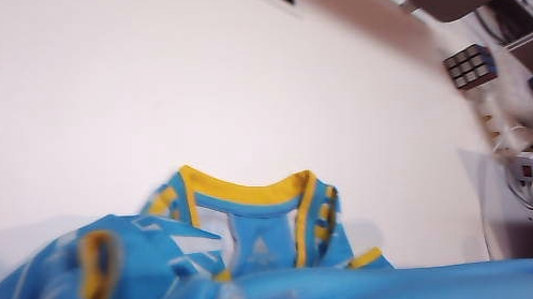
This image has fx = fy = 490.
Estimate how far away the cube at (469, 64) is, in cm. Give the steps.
Physical span ≈ 7.3 cm
Endpoints: (462, 49), (480, 85)
Span in pixels = √((480 - 462)² + (85 - 49)²) = 40 px
Distance = focal length × physical span / span in pixels = 490 × 7.3 / 40 = 89.4 cm
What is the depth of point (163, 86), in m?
0.392
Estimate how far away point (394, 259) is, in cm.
52.2
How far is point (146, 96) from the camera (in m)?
0.376
